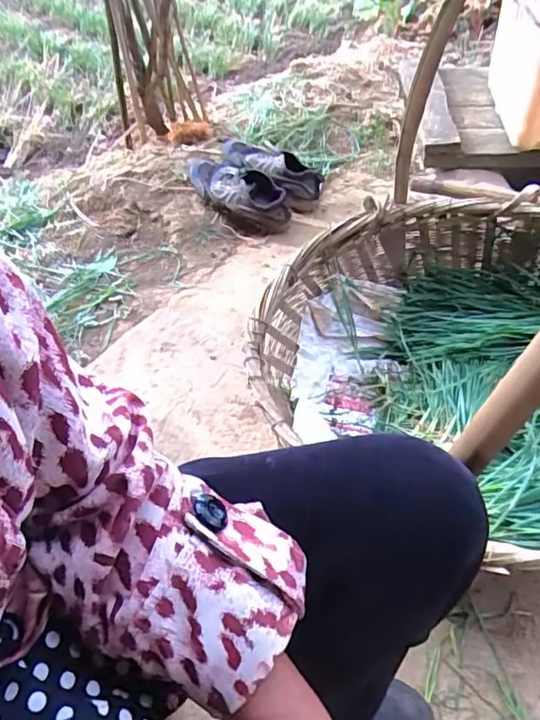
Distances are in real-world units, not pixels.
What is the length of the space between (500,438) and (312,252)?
556mm

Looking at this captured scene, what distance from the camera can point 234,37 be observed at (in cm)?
248.6

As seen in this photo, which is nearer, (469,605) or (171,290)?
(469,605)

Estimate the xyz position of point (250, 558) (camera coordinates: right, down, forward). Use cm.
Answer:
(-1.3, 12.6, 34.2)

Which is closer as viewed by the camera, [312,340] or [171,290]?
[312,340]

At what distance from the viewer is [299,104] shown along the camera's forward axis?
5.106 ft

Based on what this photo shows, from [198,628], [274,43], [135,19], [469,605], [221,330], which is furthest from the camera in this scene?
[274,43]

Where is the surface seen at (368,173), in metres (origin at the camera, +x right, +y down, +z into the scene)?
(0.258, -0.492, 1.417)

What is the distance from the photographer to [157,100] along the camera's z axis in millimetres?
1429

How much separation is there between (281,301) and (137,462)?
0.57 m

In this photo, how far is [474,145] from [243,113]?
0.63 metres

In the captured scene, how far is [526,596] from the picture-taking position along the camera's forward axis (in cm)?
74.5

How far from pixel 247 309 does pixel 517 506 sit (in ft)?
2.01

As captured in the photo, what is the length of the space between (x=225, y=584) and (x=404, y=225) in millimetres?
727

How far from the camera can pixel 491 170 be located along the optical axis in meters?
1.35

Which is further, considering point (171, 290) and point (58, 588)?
point (171, 290)

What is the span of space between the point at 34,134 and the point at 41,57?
609mm

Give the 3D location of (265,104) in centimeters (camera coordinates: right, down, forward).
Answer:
(-1.3, -72.5, 152.7)

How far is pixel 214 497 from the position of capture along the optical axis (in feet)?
1.18

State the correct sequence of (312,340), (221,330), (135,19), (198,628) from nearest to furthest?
(198,628) < (312,340) < (221,330) < (135,19)

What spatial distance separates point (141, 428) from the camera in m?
0.36

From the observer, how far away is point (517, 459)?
75.1 centimetres

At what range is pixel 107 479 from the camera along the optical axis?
329 millimetres
